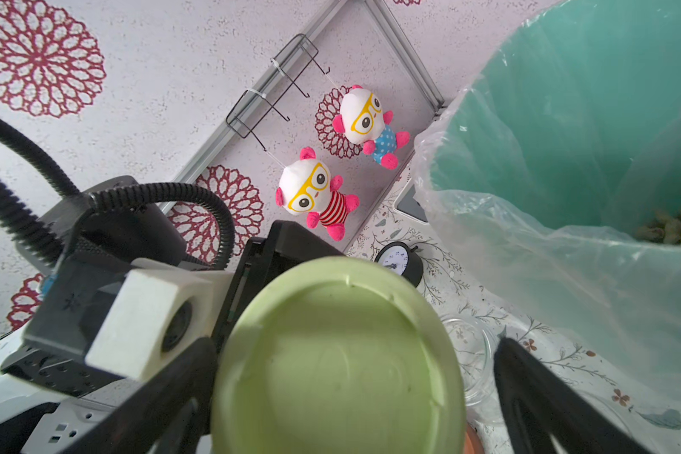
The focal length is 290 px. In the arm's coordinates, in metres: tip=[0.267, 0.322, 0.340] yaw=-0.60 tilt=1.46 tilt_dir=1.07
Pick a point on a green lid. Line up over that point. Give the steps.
Green lid: at (339, 362)
Spot straight below the gripper: (357, 356)
Error right in the image ≈ -0.001 m
Error up in the image ≈ -0.004 m
Image right, in the arm's axes = (cos(yaw), sin(yaw)) = (cos(-0.60), sin(-0.60)) = (0.825, -0.565)
Image up, in the arm's axes = (-sin(yaw), cos(yaw)) = (0.565, 0.825)
Move = error right × image right + error up × image up = -0.001 × (0.825, -0.565) + (-0.004) × (0.565, 0.825) = (-0.003, -0.003) m
Target = tip + move = (0.267, 0.322) + (-0.003, -0.003) = (0.264, 0.319) m
Length of the move = √((-0.003)² + (-0.003)²) = 0.004 m
Lined up before moving (within 0.02 m)? 0.004 < 0.02, so yes
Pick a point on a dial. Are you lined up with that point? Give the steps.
Dial: at (396, 252)
Spot straight below the gripper: (357, 356)
Error right in the image ≈ -0.140 m (as if seen from straight overhead; perspective puts the point's pixel right of the landing spot)
Error up in the image ≈ 0.330 m
Image right, in the arm's axes = (cos(yaw), sin(yaw)) = (cos(-0.60), sin(-0.60)) = (0.825, -0.565)
Image up, in the arm's axes = (-sin(yaw), cos(yaw)) = (0.565, 0.825)
Move = error right × image right + error up × image up = -0.140 × (0.825, -0.565) + 0.330 × (0.565, 0.825) = (0.071, 0.351) m
Target = tip + move = (0.267, 0.322) + (0.071, 0.351) = (0.338, 0.673) m
Length of the move = √(0.071² + 0.351²) = 0.358 m
Lined up (within 0.02 m)? 0.358 ≥ 0.02, so no
